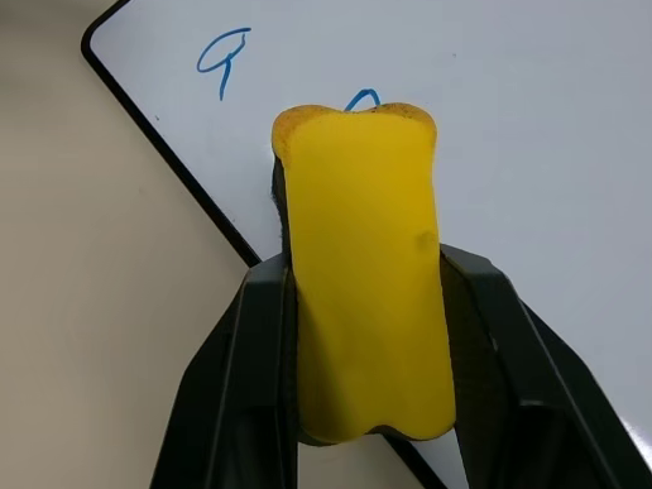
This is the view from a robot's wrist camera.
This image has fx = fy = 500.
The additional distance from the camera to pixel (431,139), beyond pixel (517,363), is 1.4 in.
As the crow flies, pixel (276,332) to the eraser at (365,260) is 1.0 in.
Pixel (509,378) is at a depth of 2.5 in.
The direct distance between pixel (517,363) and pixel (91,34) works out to 8.8 in.
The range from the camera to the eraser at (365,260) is 3.5 in.
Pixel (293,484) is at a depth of 2.8 in.
